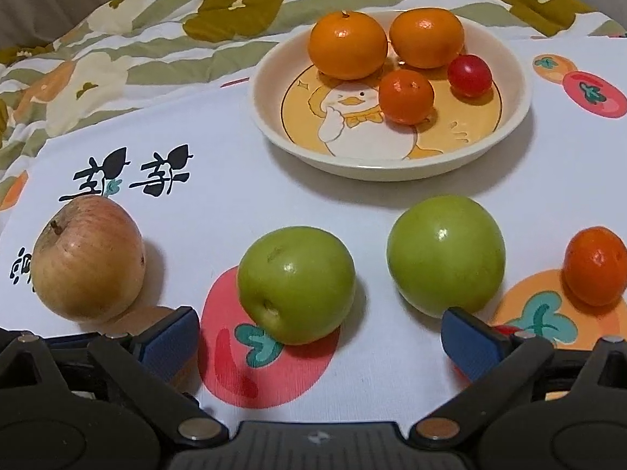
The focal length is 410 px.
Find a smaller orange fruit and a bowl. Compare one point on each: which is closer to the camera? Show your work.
Smaller orange fruit: at (406, 95), depth ~ 24.1 cm
Bowl: at (291, 98), depth ~ 30.1 cm
Compare the depths: 24.1 < 30.1
Answer: smaller orange fruit
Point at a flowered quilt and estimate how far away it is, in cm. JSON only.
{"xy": [149, 46], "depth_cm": 82.4}
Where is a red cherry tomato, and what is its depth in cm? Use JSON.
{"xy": [469, 76], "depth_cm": 25.3}
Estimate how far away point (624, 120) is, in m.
0.238
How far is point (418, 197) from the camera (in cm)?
23.0
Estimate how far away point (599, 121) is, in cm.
24.2
